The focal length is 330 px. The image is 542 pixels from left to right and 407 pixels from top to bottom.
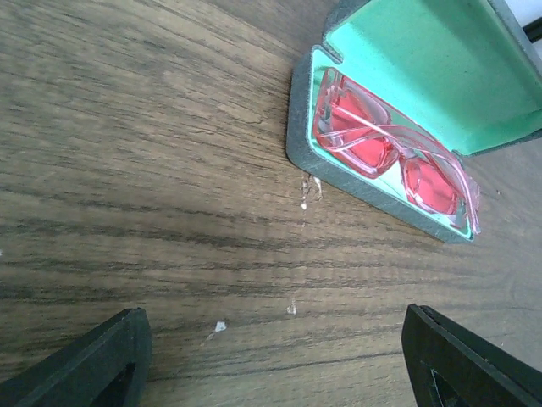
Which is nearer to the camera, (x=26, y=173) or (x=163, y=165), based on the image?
(x=26, y=173)

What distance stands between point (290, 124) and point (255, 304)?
3.35 inches

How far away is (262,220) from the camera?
139 mm

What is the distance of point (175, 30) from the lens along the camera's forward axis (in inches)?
5.39

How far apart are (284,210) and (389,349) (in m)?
0.09

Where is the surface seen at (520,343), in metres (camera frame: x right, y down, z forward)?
(0.206, 0.115, 0.275)

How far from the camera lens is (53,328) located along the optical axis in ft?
0.28

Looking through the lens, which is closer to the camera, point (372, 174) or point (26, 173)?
point (26, 173)

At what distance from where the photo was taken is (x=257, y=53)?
164mm

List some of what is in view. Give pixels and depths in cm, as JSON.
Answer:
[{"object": "lid", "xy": [424, 68], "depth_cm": 18.7}, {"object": "sunglasses", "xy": [394, 153], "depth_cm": 19.6}, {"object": "open case", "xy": [294, 139], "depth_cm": 15.2}, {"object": "bench", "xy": [128, 186], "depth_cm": 10.8}]

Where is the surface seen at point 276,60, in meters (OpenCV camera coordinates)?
(0.001, -0.076, 0.173)

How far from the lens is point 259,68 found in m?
0.16

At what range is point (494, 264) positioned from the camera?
0.29 meters

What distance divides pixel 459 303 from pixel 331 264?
5.05 inches

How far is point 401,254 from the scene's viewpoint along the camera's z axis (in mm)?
198

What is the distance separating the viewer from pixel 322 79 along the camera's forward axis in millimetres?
166

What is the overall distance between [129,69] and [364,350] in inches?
6.16

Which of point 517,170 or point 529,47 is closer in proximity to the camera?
point 529,47
